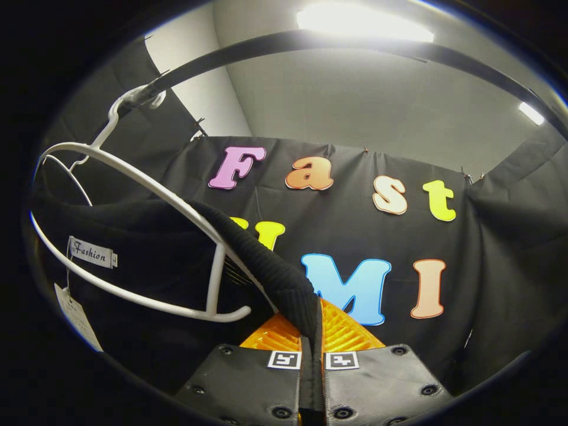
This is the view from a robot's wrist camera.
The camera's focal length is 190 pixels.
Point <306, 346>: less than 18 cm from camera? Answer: Yes.
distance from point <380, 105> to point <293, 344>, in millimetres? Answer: 2158 mm.
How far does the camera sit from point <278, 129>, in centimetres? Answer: 227.5 cm.
